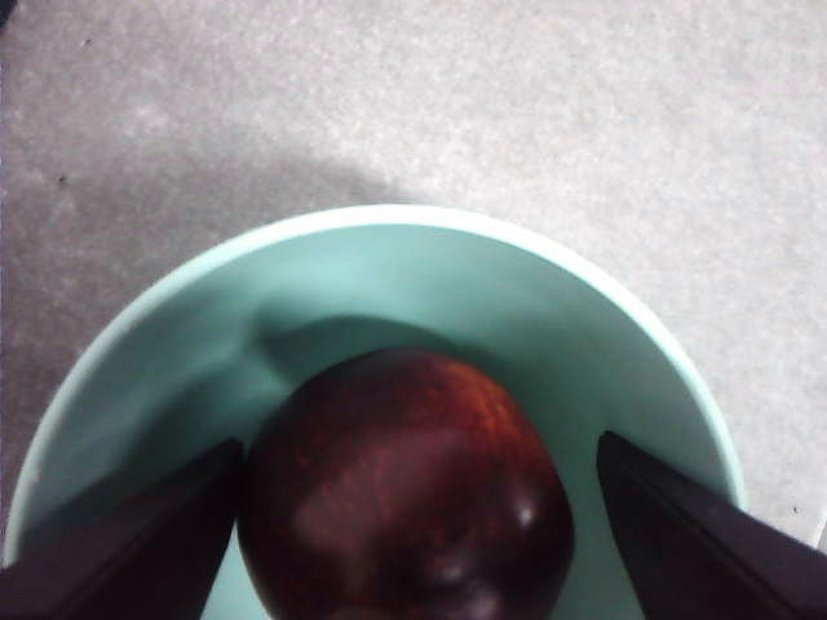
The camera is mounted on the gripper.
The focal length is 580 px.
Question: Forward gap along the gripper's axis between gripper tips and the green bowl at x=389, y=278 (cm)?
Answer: 1.3 cm.

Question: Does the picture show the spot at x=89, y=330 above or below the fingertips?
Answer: Above.

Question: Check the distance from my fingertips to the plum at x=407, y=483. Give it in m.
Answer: 0.029 m.

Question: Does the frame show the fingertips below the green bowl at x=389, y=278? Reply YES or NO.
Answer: YES.

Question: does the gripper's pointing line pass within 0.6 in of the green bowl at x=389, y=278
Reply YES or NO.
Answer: NO.

